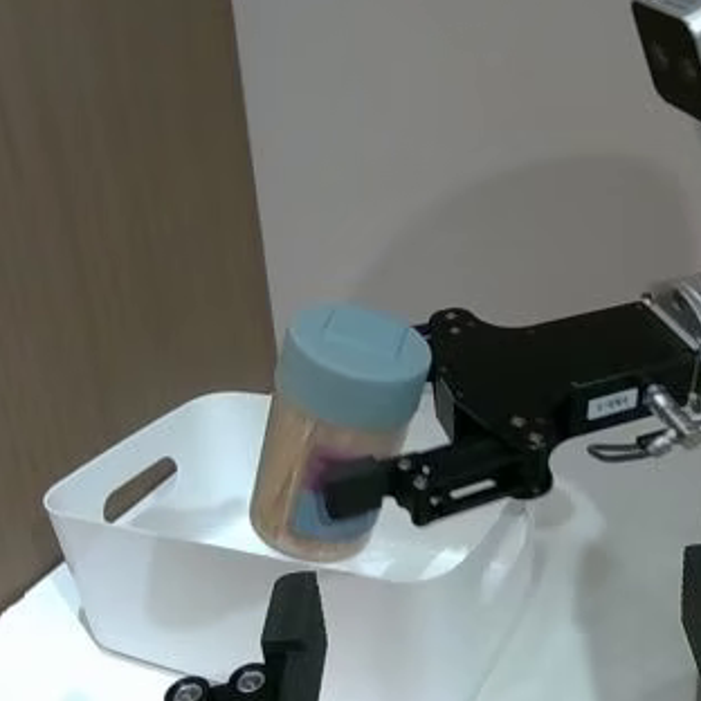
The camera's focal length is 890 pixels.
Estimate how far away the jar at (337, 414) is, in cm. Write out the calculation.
Physical size ~ 9.0 cm
Edge pixels: (294, 556), (369, 311)
Size in the image = sqrt((369 - 294)**2 + (556 - 311)**2) = 256 px
Distance from the camera = focal length * physical size / size in the image = 890 * 9.0 / 256 = 31.3 cm
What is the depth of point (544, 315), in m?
0.888
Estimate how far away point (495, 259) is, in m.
0.882
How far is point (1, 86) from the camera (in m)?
0.624
